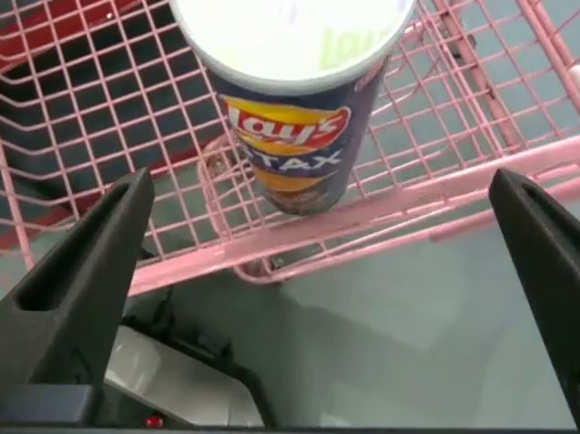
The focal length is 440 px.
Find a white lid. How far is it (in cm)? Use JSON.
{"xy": [292, 23], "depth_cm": 11.7}
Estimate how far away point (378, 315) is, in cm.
81.4
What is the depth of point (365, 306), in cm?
81.8
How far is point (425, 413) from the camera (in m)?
0.794
